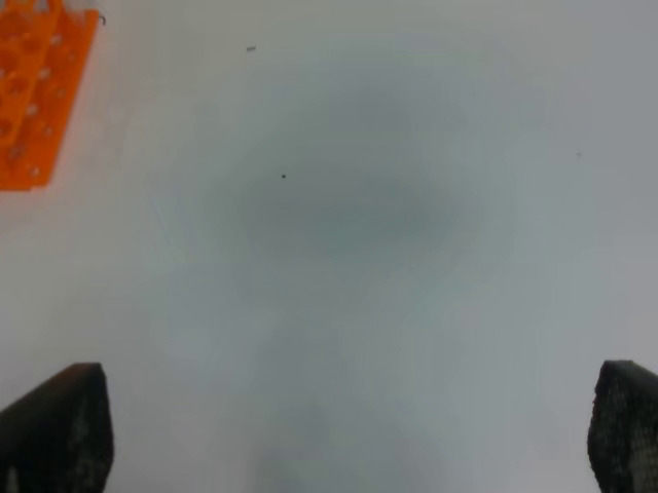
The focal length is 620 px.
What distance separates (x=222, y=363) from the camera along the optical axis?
363 millimetres

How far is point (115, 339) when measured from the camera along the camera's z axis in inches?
14.71

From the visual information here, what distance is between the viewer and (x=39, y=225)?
1.365 feet

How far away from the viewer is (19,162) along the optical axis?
0.410 m

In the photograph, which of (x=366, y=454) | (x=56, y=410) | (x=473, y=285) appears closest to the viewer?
(x=56, y=410)

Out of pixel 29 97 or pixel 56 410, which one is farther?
pixel 29 97

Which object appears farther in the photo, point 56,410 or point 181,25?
point 181,25

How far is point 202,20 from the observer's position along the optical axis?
506 mm

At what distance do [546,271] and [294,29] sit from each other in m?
0.273

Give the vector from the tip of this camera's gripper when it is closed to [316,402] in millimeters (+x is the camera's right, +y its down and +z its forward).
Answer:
(-11, 55, 230)

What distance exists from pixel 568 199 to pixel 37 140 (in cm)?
35.4

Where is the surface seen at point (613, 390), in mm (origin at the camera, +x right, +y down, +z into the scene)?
(51, 25, 111)

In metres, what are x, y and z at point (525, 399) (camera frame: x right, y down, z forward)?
(0.110, 0.082, 0.345)

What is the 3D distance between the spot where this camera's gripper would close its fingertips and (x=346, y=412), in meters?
0.234

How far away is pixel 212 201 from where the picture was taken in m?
0.419

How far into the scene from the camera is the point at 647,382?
0.345ft

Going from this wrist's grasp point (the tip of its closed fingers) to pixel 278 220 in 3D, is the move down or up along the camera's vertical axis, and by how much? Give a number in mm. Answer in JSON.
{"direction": "up", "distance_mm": 51}

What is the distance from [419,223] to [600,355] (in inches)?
5.19

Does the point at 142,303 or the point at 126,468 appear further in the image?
the point at 142,303

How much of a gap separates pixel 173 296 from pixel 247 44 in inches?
8.66

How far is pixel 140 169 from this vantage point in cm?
43.5

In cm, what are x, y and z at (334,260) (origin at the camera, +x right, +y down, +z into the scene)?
(0.5, 0.6, 39.3)

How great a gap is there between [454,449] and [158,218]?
0.236m

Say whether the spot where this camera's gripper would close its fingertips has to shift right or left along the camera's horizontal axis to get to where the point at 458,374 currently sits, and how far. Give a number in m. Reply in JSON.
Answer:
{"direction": "right", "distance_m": 0.070}

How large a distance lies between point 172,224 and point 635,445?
0.348m

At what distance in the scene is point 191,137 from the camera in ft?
1.467

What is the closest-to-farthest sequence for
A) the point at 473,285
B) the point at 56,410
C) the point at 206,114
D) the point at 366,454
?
the point at 56,410
the point at 366,454
the point at 473,285
the point at 206,114
